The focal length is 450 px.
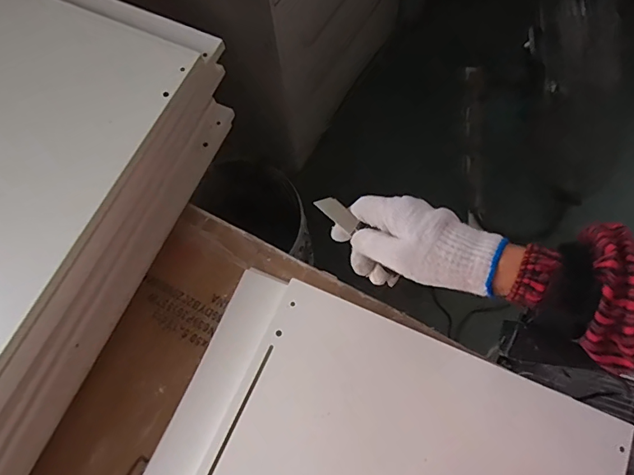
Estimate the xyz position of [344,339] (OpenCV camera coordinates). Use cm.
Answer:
(2.8, 10.3, 44.9)

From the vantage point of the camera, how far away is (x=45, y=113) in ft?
2.40

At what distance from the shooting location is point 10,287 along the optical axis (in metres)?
0.79

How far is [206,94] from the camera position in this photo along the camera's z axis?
1.694ft

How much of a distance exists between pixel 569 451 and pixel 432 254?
0.757 ft

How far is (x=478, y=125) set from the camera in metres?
1.37

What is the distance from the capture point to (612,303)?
11.87 inches

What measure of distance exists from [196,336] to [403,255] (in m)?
0.25

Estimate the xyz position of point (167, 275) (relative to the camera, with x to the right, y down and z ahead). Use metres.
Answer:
(-0.165, 0.042, 0.508)

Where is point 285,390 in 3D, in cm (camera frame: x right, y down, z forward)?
(-3.0, 14.8, 43.7)

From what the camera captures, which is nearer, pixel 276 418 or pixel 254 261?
pixel 276 418

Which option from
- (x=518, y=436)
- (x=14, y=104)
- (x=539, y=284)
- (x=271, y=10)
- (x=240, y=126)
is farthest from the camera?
(x=240, y=126)

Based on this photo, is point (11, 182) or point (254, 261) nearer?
point (254, 261)

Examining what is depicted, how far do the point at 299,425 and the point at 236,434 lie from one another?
0.195 ft

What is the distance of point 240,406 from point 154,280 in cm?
17.3

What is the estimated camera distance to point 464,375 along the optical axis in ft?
1.40

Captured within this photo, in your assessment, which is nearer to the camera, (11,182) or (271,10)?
(11,182)

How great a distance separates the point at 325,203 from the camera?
1.352 ft

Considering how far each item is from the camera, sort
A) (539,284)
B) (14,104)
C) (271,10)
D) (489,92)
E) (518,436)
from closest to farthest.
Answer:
(539,284) < (518,436) < (14,104) < (271,10) < (489,92)

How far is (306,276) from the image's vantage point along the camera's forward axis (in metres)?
0.50

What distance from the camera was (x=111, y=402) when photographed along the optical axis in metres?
0.49

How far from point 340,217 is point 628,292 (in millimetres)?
231

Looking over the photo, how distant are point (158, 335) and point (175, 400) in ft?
0.23
